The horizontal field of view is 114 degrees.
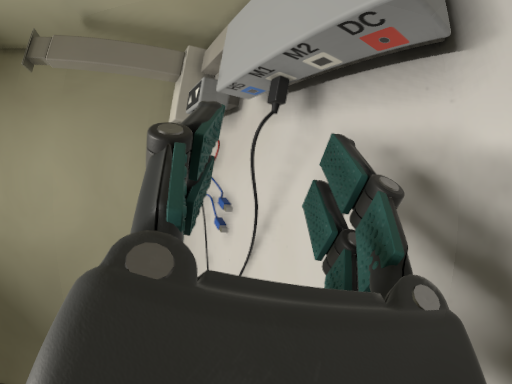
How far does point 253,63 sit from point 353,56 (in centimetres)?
9.7

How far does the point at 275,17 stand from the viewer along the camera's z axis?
194 millimetres

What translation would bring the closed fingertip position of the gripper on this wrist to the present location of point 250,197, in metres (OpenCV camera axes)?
(-0.014, 0.017, 0.250)

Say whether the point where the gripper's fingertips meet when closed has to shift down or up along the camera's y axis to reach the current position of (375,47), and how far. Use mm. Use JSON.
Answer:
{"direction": "up", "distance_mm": 92}

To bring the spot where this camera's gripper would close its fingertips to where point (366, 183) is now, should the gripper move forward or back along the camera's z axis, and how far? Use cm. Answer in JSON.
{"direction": "back", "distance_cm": 2.7}

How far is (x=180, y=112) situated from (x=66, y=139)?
0.482 metres

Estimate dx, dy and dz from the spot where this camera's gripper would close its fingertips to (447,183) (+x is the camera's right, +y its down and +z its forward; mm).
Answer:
(117, 4, 6)

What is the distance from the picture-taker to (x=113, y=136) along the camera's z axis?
30.84 inches

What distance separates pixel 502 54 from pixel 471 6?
46 mm

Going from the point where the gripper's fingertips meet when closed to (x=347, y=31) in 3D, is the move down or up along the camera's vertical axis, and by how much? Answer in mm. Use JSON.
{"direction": "up", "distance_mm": 94}

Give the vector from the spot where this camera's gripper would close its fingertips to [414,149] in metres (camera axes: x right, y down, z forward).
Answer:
(0.107, -0.021, 0.030)

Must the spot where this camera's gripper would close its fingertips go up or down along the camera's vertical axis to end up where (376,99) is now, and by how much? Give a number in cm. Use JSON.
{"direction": "up", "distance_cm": 6.8}

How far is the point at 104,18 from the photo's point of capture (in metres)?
0.487

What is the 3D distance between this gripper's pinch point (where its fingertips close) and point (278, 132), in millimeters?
207

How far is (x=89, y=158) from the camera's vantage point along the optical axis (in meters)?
0.753

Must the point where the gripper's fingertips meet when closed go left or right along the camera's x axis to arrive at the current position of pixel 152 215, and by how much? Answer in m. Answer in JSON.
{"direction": "left", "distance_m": 0.028}

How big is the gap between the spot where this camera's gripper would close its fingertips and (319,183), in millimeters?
33

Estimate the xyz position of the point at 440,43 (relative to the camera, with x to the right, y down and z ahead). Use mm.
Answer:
(134, -108, 132)

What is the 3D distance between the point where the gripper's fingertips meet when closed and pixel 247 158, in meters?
0.273

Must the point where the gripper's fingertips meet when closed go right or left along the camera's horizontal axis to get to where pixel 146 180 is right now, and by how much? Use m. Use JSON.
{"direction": "left", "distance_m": 0.036}
